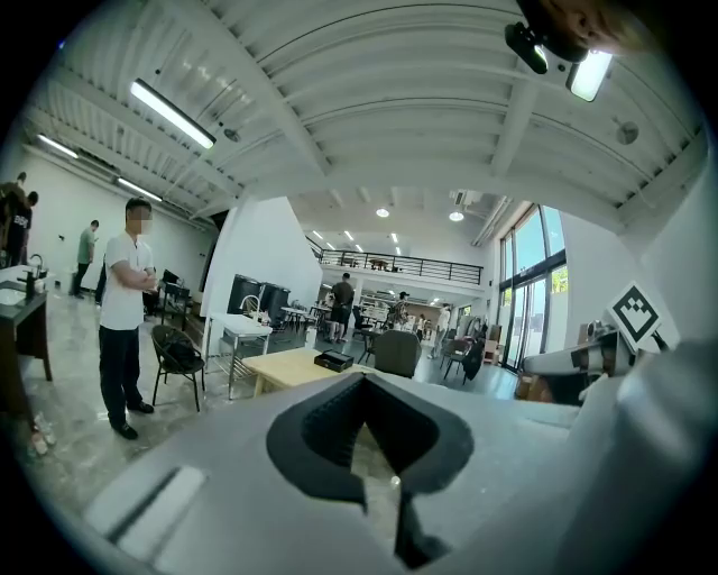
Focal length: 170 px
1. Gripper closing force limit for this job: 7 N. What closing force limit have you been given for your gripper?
7 N
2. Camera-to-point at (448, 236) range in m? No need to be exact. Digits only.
6.5
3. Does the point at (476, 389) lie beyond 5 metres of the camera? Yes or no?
no
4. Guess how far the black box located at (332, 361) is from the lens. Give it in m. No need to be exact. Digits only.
1.3
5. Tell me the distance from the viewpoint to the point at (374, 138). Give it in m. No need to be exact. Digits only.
1.4
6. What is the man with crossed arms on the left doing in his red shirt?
His shirt is white, not red, and he is standing with his arms crossed.
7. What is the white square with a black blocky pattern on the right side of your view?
A fiducial marker
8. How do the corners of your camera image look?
Dark, from the fisheye vignette
